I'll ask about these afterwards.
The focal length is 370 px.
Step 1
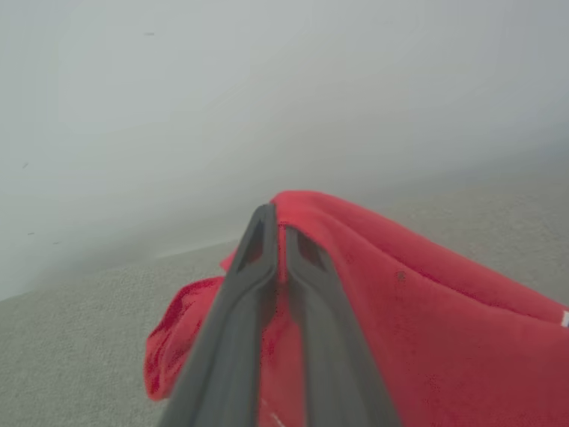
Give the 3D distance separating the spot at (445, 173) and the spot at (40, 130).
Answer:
about 53.6 centimeters
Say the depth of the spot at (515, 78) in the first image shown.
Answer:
about 43.4 centimeters
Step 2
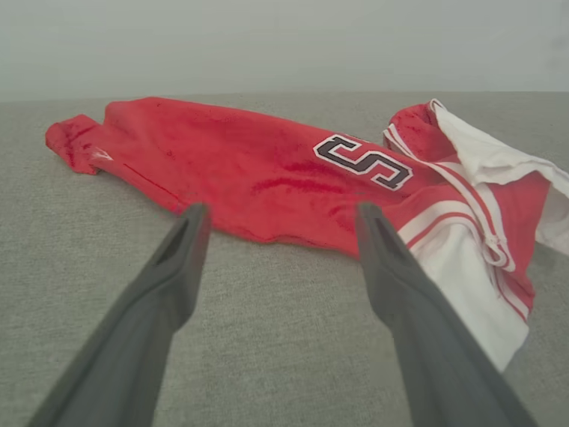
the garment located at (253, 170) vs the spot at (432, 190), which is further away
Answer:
the garment located at (253, 170)
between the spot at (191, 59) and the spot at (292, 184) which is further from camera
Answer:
the spot at (191, 59)
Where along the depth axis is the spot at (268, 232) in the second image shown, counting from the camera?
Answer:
about 24.8 centimeters
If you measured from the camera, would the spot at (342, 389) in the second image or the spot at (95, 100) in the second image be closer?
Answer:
the spot at (342, 389) in the second image
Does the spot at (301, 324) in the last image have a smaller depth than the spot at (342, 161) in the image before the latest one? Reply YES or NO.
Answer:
YES
